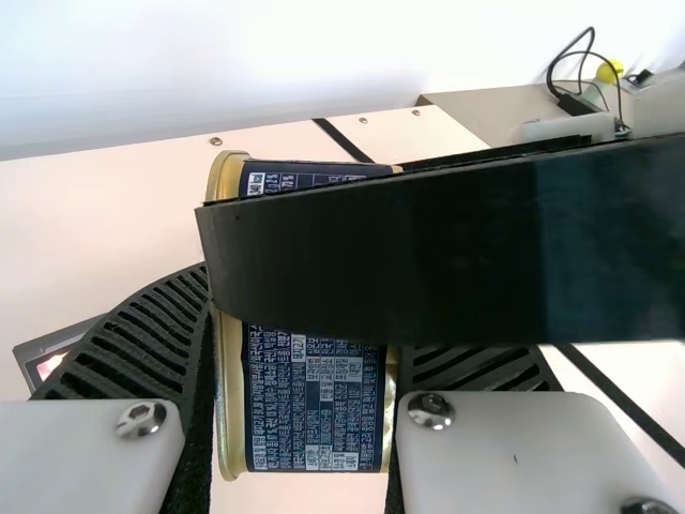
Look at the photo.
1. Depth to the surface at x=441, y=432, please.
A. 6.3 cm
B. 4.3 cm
A. 6.3 cm
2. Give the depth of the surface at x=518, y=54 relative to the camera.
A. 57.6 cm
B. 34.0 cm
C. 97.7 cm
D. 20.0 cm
C. 97.7 cm
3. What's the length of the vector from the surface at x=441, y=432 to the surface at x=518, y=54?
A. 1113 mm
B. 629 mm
A. 1113 mm
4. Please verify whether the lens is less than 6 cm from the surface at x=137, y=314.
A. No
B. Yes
A. No
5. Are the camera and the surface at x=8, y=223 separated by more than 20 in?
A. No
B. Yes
A. No
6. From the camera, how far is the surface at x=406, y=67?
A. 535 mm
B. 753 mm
B. 753 mm
